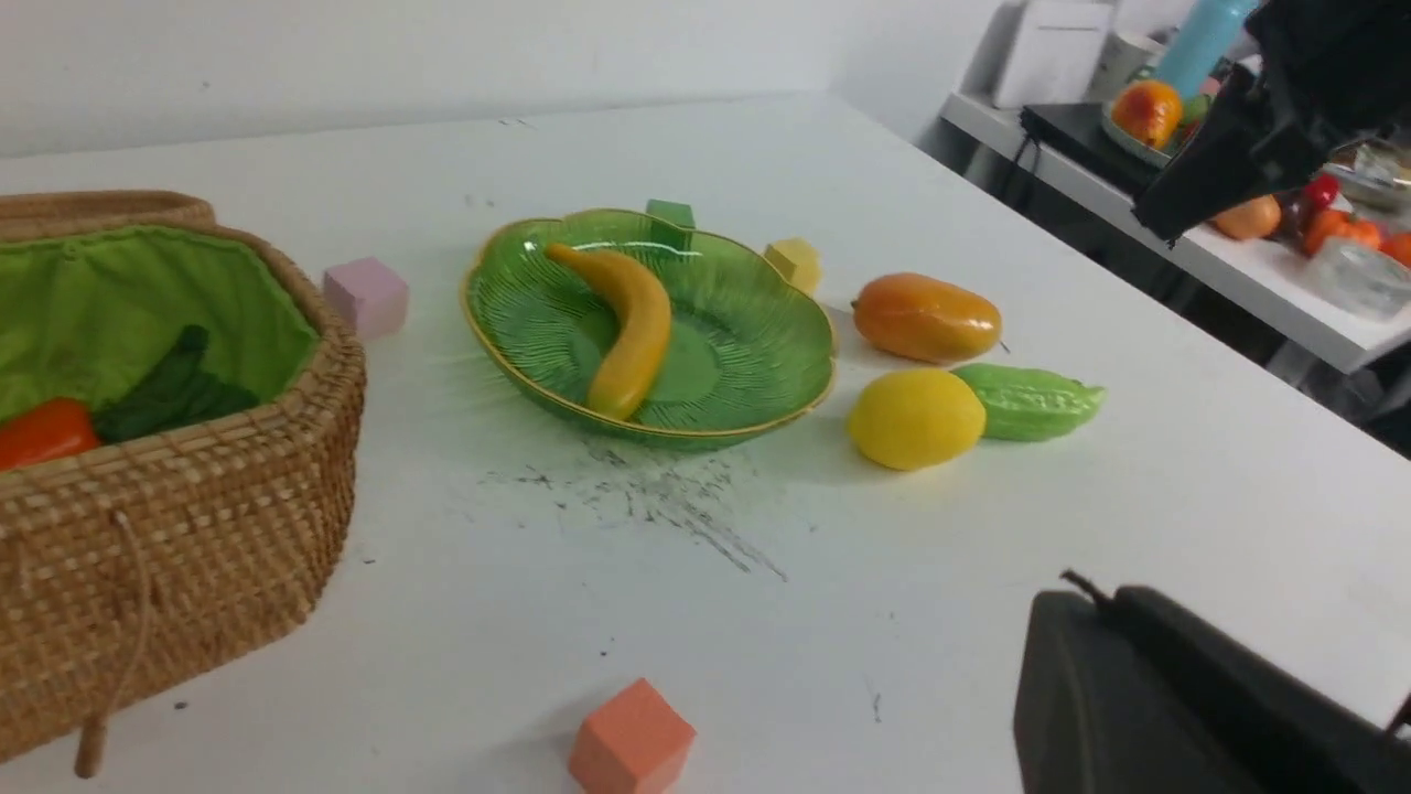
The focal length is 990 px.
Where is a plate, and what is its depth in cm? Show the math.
Pixel: (746, 367)
Opposite edges: (465, 278), (831, 384)
Size in the image = sqrt((831 - 465)^2 + (384 - 278)^2) = 381 px
Physical size: about 24.3 cm
Distance from the camera = focal length * physical size / size in the image = 990 * 24.3 / 381 = 63.1 cm
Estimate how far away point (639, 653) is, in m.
0.49
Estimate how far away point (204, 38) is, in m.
0.73
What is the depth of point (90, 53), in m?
0.68
